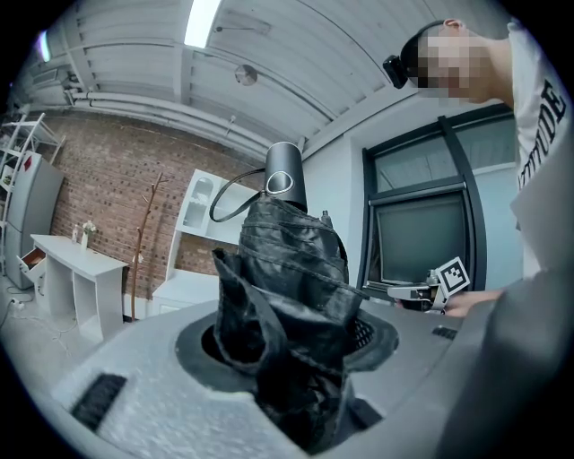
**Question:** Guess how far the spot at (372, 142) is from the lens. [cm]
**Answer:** 130.4cm

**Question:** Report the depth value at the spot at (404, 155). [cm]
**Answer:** 114.3cm

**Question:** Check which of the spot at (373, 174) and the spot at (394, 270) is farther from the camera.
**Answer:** the spot at (373, 174)

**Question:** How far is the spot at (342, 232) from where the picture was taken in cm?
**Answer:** 113.9cm

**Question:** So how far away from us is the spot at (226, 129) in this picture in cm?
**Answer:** 141.3cm

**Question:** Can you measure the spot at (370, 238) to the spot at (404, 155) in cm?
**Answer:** 108.7cm

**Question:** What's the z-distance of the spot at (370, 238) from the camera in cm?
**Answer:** 115.5cm

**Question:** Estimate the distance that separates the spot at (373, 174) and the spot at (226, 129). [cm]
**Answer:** 192.6cm

